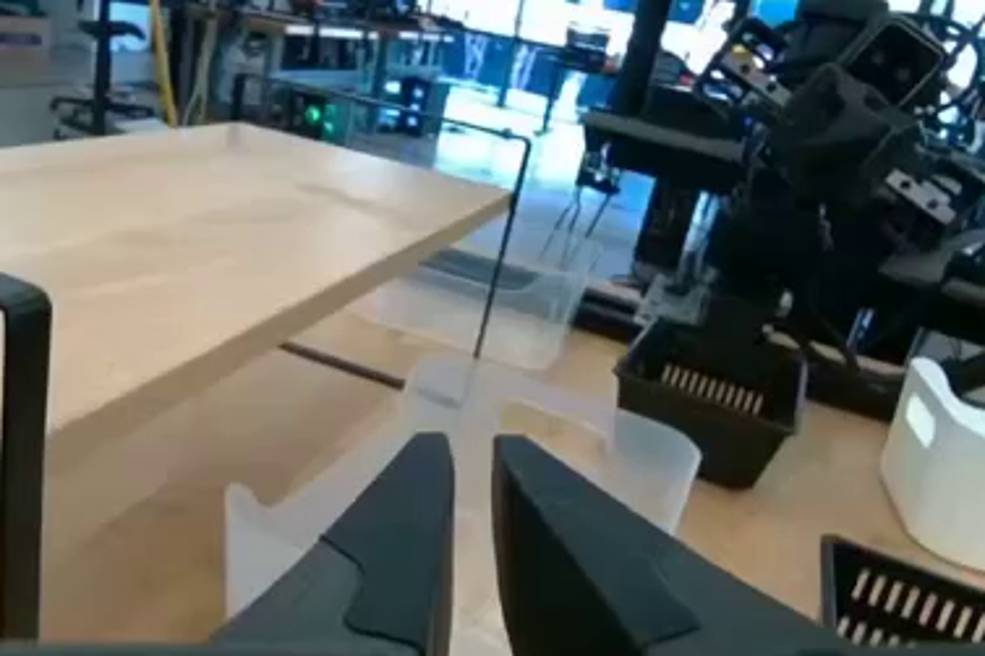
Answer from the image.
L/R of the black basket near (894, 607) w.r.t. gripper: Right.
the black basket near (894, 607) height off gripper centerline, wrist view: Down: 7.5 inches.
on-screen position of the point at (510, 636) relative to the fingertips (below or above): Below.
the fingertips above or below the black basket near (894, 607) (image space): Above.
